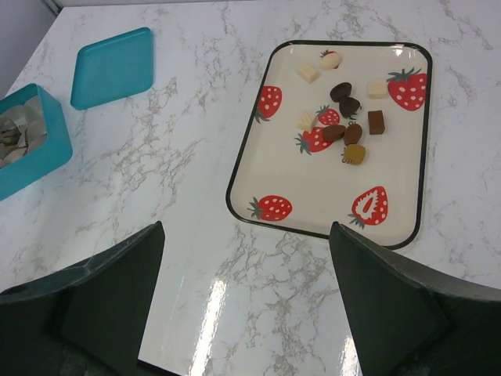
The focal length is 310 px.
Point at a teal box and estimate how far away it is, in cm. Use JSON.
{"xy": [55, 152], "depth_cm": 55.5}
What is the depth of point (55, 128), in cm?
57.2
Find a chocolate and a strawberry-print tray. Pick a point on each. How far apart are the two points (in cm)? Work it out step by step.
Chocolate: at (376, 119), depth ≈ 45.5 cm
Strawberry-print tray: at (293, 183), depth ≈ 45.9 cm
Difference in the image plane ≈ 15.7 cm
Depth difference = 45.9 − 45.5 = 0.4 cm
Total distance = √(difference in the image plane² + depth difference²) = √(15.7² + 0.4²) = 15.7 cm
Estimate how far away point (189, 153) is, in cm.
52.8
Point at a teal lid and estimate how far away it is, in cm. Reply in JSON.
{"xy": [113, 68], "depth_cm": 66.2}
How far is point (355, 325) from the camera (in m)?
0.114
